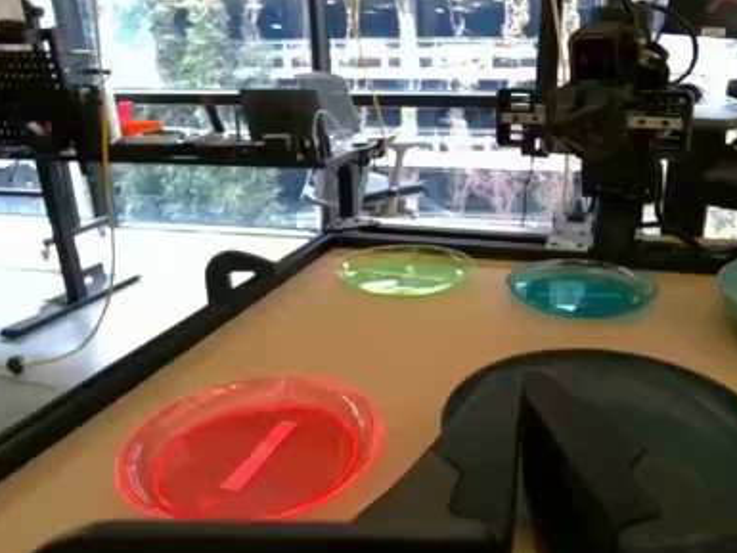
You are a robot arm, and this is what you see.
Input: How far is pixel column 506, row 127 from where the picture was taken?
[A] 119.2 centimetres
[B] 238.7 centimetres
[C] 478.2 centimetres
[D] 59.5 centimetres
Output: [D]
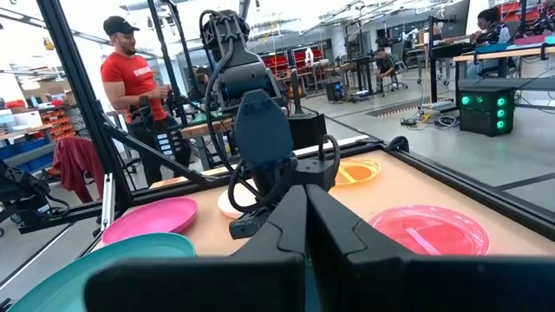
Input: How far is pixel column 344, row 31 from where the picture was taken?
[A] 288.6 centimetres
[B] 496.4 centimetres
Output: [B]
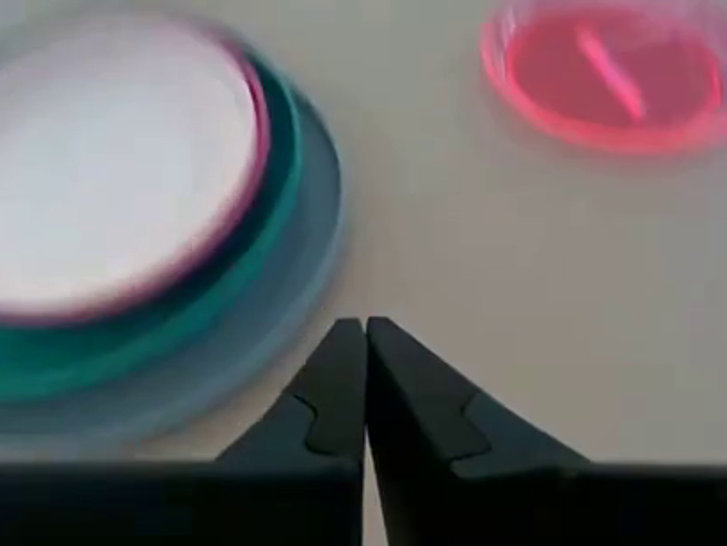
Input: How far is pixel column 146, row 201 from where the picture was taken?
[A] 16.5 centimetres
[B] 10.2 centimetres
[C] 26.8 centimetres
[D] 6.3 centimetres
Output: [C]
